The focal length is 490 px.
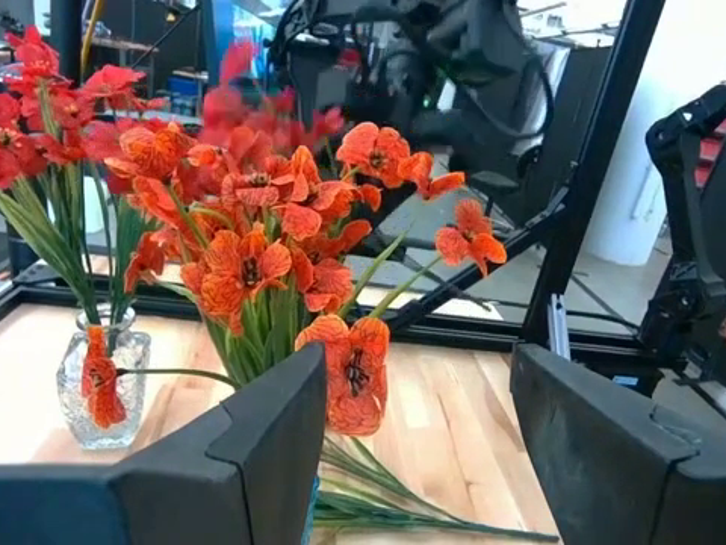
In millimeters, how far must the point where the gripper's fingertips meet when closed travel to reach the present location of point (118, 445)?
439

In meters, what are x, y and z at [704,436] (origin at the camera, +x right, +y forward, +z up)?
(0.045, 0.063, -0.022)

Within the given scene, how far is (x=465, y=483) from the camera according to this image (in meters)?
0.482

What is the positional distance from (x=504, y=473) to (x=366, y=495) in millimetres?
156

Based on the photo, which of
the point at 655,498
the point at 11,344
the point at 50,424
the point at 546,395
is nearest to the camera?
the point at 655,498

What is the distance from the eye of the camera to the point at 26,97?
0.320 m

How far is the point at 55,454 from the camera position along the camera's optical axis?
0.433 meters

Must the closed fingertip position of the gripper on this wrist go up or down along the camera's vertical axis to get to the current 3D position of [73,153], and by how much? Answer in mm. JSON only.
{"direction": "up", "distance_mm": 96}

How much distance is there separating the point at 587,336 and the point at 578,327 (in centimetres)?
3.2

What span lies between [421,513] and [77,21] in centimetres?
99.0

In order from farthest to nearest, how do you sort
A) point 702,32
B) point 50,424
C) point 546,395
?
point 702,32 > point 50,424 > point 546,395

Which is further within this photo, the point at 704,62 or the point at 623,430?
the point at 704,62

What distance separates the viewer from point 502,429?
1.879 ft

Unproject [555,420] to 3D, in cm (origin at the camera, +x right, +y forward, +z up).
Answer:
(3.4, 8.4, -2.6)

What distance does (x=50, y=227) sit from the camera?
0.353 metres

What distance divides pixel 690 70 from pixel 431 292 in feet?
12.345

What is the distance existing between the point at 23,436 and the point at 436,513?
0.381 meters

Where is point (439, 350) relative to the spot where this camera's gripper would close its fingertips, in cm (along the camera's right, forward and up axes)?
(10.0, 61.2, -9.5)

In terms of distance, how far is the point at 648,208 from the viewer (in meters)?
3.671

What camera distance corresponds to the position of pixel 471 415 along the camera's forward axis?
58.8 cm

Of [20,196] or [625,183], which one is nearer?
[20,196]

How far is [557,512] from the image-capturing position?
85mm

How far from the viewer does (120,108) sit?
330 millimetres

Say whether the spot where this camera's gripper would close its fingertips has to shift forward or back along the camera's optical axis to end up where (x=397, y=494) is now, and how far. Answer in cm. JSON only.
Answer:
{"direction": "forward", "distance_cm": 34.5}

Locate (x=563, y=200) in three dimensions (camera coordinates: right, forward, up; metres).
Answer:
(0.276, 0.667, 0.099)

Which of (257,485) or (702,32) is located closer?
(257,485)

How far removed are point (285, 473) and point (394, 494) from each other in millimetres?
422
